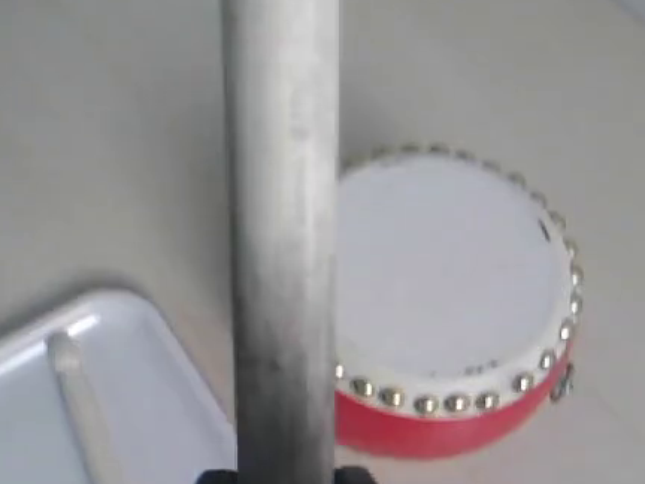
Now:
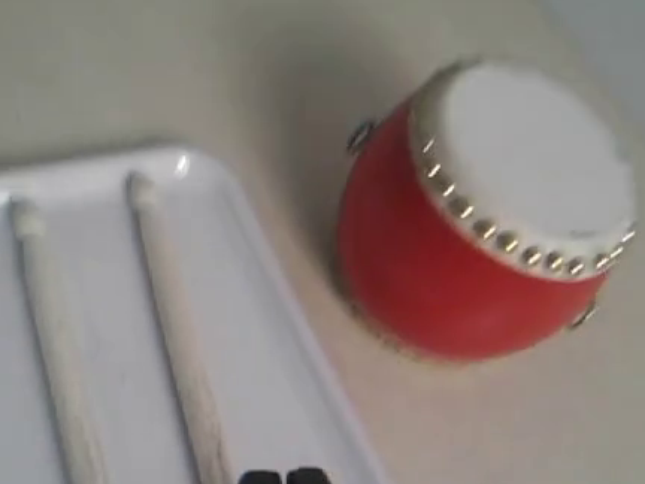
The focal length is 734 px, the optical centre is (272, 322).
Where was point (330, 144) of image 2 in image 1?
hidden
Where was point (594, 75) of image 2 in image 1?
out of view
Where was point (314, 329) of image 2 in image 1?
hidden
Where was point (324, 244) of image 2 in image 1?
hidden
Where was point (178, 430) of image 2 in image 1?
out of view
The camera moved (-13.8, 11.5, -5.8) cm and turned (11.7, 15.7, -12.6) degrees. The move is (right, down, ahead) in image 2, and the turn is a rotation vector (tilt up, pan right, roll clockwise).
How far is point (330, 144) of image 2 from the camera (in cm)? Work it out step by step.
In image 1: hidden, so can't triangulate
Depth ≈ 45.4 cm
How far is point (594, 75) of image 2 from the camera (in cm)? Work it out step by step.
In image 1: out of view, so can't triangulate
Depth ≈ 60.2 cm
